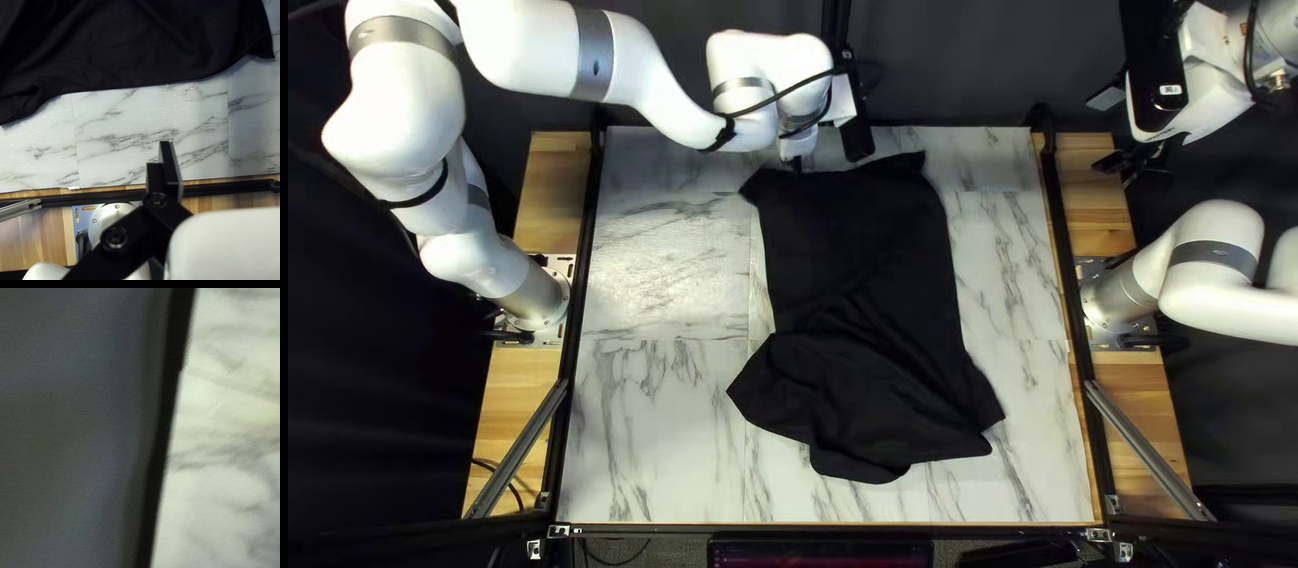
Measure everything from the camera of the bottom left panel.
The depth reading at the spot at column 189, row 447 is 359 millimetres.
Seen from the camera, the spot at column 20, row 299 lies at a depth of 241 millimetres.
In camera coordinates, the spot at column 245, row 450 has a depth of 342 millimetres.
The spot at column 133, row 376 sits 342 millimetres from the camera.
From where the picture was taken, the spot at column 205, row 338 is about 325 millimetres away.
